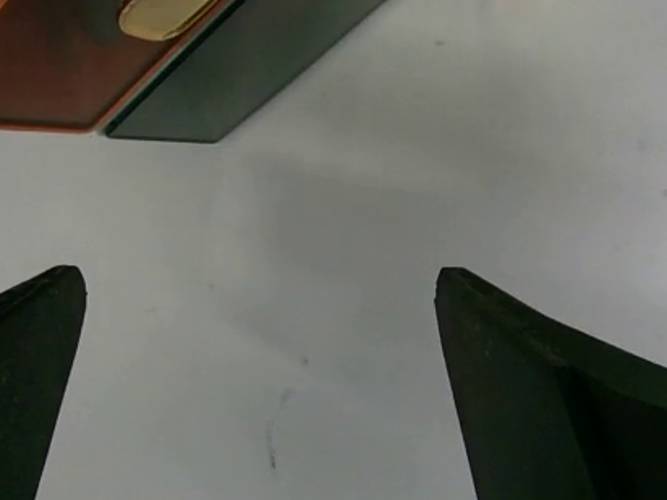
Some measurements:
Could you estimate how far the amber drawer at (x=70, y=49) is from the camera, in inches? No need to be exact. Roughly 7 inches.
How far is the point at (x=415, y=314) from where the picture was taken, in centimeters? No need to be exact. Roughly 28 centimeters.
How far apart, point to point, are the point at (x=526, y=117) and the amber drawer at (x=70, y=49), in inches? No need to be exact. Roughly 7 inches.
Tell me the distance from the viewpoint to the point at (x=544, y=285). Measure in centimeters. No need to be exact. Roughly 25 centimeters.
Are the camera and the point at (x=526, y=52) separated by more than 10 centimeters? Yep.
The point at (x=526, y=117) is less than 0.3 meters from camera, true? Yep.
